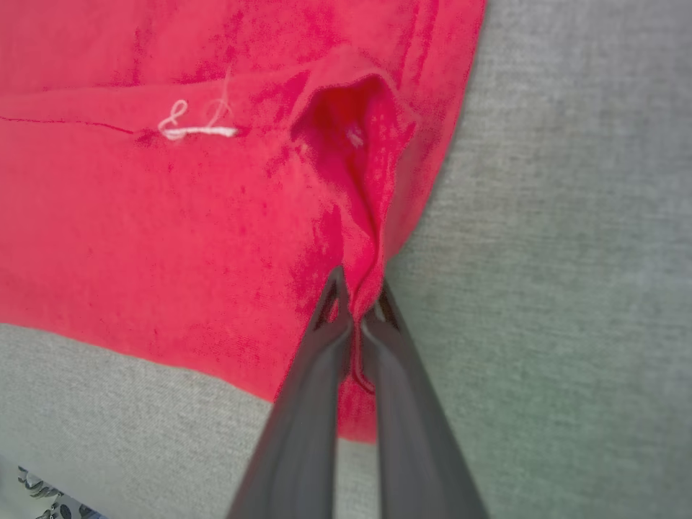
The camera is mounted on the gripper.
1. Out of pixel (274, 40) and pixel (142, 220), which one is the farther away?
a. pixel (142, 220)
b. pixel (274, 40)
a. pixel (142, 220)
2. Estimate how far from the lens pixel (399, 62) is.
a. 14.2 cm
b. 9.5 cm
b. 9.5 cm
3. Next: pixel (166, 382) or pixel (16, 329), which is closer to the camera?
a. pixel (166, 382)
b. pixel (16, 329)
a. pixel (166, 382)
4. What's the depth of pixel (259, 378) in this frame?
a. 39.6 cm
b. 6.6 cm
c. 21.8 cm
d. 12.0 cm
d. 12.0 cm
